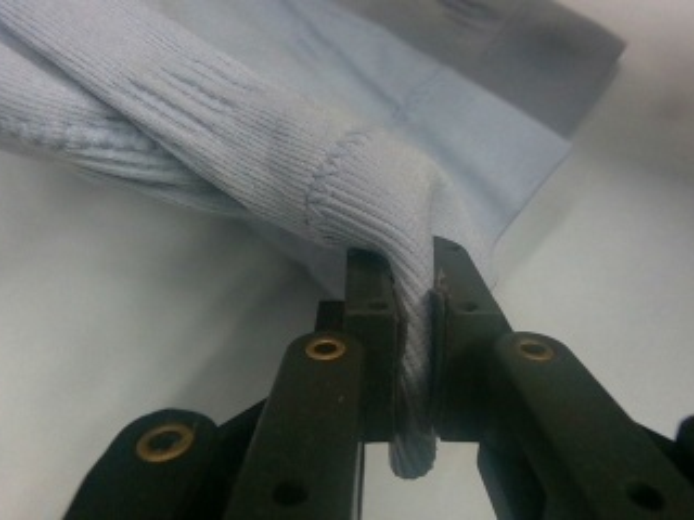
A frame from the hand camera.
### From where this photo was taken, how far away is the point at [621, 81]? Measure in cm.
About 24.7 cm.

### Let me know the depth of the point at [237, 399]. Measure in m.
About 0.174 m.

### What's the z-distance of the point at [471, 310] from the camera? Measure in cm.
About 8.4 cm.

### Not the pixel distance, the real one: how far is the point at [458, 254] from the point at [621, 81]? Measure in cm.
About 20.9 cm.

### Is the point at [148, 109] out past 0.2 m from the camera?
No.

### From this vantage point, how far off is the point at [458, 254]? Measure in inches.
About 4.1 in.

